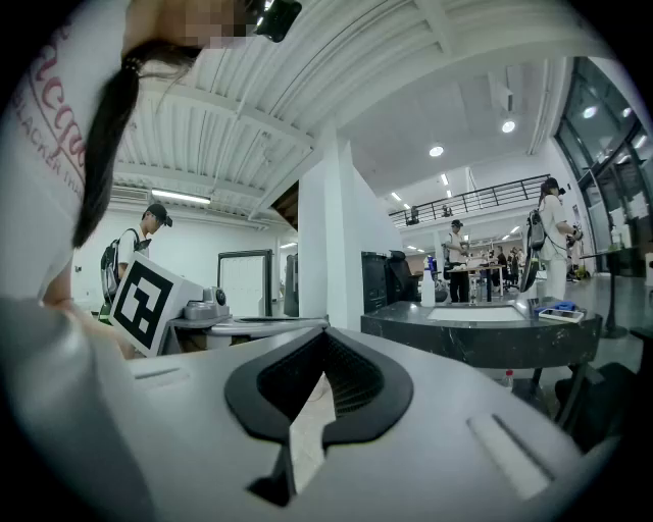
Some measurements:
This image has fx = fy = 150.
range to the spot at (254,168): 2.1 metres
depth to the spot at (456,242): 2.3 metres
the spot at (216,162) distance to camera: 1.8 metres
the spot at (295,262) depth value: 2.0 metres
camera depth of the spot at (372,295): 1.6 metres
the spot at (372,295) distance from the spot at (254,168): 2.5 metres
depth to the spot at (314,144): 1.7 metres
